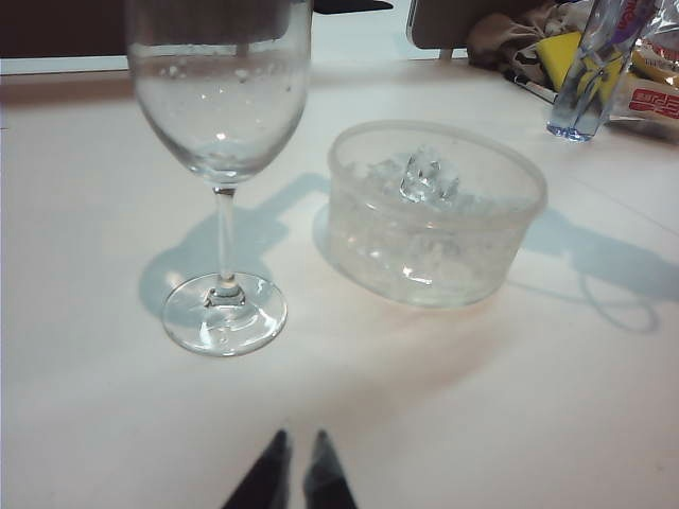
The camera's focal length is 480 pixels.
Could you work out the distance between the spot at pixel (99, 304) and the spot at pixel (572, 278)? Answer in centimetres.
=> 33.2 cm
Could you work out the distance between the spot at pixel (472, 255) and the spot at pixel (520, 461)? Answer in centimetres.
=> 12.2 cm
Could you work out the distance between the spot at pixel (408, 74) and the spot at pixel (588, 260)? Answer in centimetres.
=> 48.9 cm
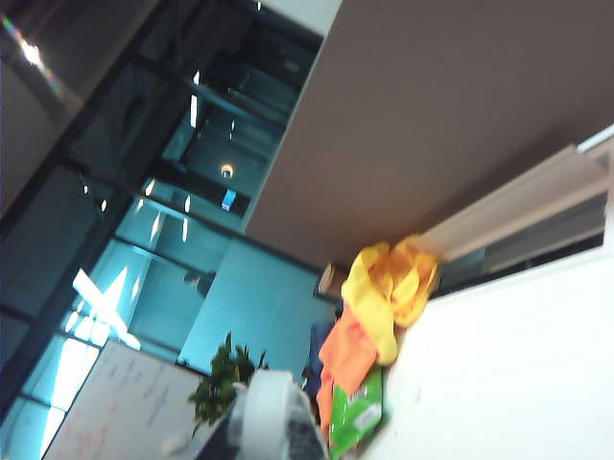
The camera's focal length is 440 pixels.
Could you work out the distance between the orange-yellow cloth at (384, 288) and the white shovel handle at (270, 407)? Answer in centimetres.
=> 75.5 cm
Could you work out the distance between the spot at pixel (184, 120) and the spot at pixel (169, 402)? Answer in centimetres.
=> 372.8 cm
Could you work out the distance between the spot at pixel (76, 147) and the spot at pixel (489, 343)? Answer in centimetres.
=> 360.6 cm
